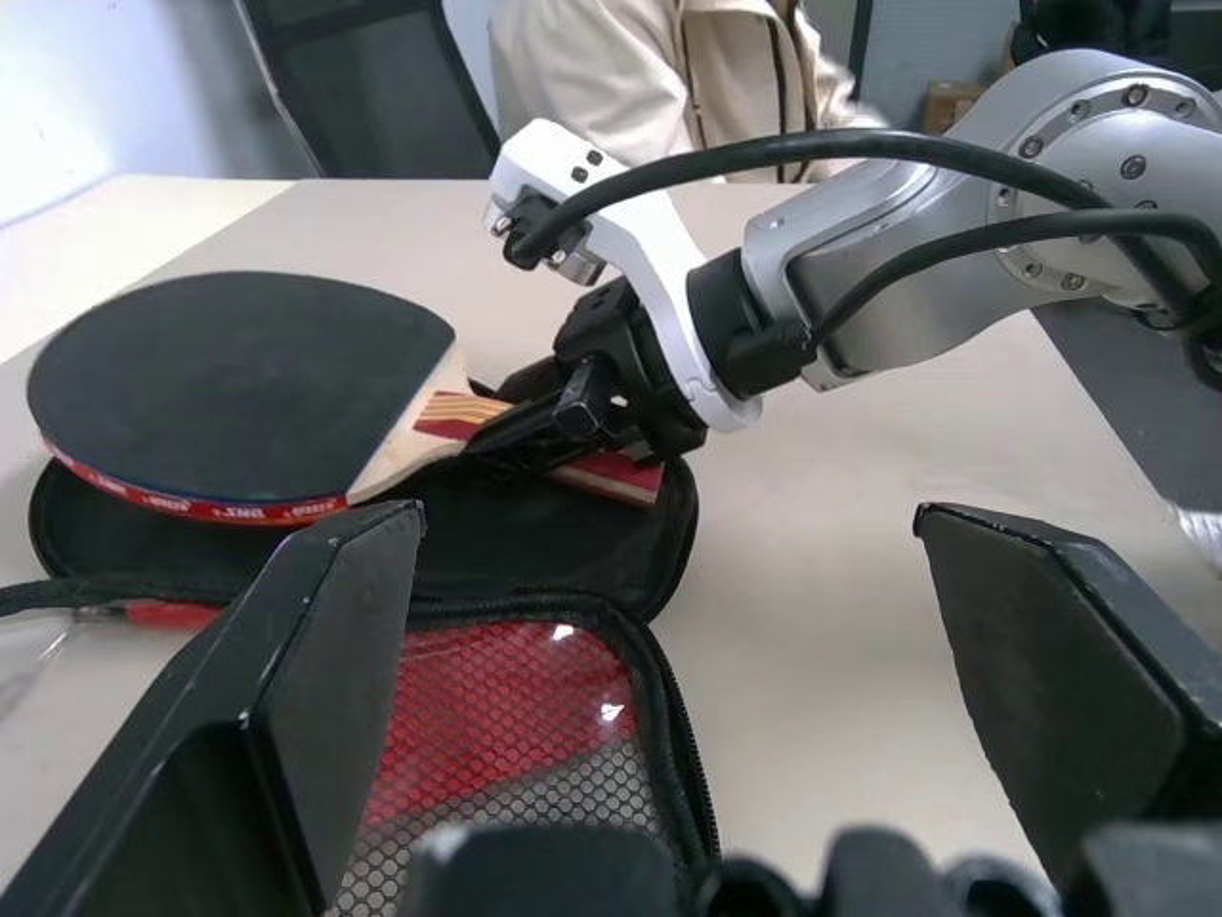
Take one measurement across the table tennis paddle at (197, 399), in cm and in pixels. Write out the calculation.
Real span ≈ 16.8 cm
Endpoints: (29, 399), (478, 399)
Span in the image = 478 − 29 = 449 px
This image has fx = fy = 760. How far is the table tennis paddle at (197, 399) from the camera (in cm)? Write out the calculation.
Distance from the camera = focal length × real span / span in the image = 760 × 16.8 / 449 = 28.4 cm
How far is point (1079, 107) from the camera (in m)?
0.184
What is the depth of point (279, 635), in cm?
6.4
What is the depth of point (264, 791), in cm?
6.1
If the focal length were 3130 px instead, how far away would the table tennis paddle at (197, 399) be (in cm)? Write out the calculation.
Distance from the camera = focal length × real span / span in the image = 3130 × 16.8 / 449 = 117.1 cm
